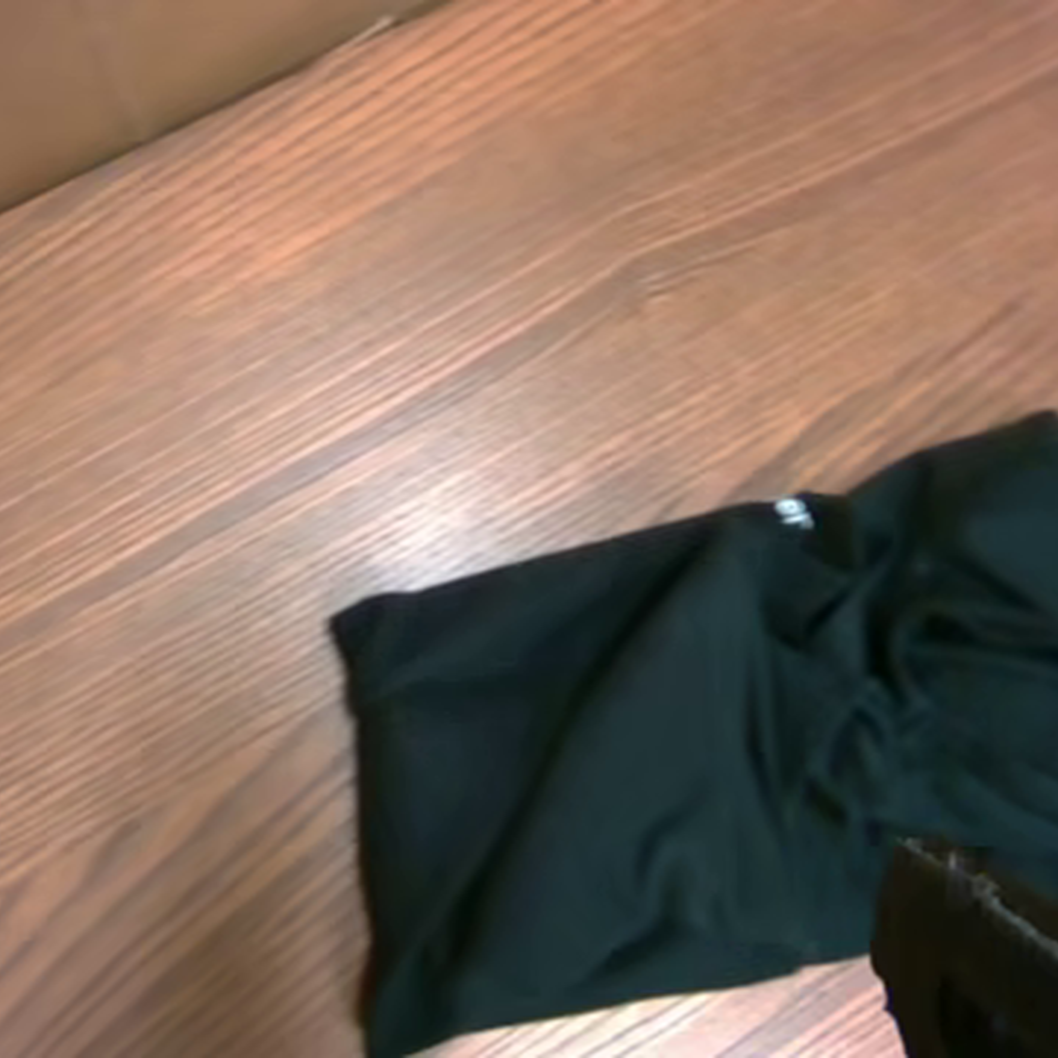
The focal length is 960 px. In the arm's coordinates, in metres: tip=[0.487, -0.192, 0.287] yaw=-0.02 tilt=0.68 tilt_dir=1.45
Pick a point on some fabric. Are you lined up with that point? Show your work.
Fabric: pixel (733, 695)
Where the gripper would land if lowered straight down: (365, 775)
Error right in the picture ≈ 0.136 m
Error up in the picture ≈ 0.032 m
Picture right, in the arm's axes = (cos(yaw), sin(yaw)) = (cos(-0.02), sin(-0.02)) = (1.000, -0.020)
Picture up, in the arm's axes = (-sin(yaw), cos(yaw)) = (0.020, 1.000)
Move = error right × picture right + error up × picture up = 0.136 × (1.000, -0.020) + 0.032 × (0.020, 1.000) = (0.137, 0.029) m
Target = tip + move = (0.487, -0.192) + (0.137, 0.029) = (0.624, -0.163) m
Distance to move = √(0.137² + 0.029²) = 0.140 m
Lined up (within 0.02 m)? 0.140 ≥ 0.02, so no
